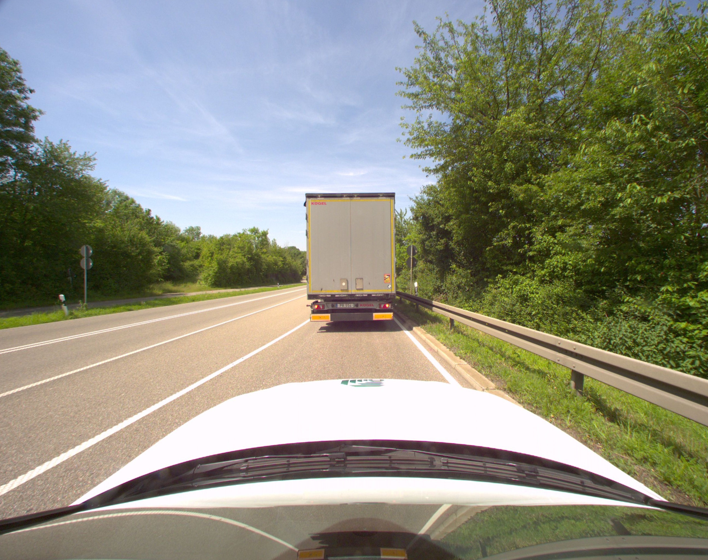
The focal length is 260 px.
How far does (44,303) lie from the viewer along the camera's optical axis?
1682 centimetres

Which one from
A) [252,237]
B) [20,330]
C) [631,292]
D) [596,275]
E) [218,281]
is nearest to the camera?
[631,292]

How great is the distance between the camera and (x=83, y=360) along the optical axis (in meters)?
5.26

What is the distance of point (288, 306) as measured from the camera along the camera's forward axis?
15318 millimetres

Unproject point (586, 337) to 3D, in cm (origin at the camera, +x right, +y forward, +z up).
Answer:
(474, 551, -121)

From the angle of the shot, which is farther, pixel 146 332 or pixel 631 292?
pixel 146 332

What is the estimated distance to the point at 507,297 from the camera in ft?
26.7

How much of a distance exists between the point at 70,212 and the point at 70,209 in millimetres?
200

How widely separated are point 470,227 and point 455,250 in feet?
11.9

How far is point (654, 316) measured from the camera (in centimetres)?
416

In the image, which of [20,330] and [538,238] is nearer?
[538,238]

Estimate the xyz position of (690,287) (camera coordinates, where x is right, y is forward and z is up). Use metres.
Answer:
(5.38, 4.29, -0.15)

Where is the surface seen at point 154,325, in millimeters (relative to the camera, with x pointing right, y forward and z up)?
(-7358, 9513, -1653)

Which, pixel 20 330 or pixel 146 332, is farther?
pixel 20 330

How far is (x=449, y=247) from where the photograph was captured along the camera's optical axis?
47.0ft

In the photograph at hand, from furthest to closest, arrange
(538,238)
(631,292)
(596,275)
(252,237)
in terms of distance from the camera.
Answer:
(252,237) > (538,238) > (596,275) > (631,292)

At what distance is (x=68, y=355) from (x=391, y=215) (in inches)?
323

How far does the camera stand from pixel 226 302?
1863 cm

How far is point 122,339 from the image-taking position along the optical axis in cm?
717

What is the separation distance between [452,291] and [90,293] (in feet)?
88.0

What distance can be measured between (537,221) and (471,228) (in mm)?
2465

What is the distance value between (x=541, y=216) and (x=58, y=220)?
25.3 meters

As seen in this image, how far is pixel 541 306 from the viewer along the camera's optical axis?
6.71m
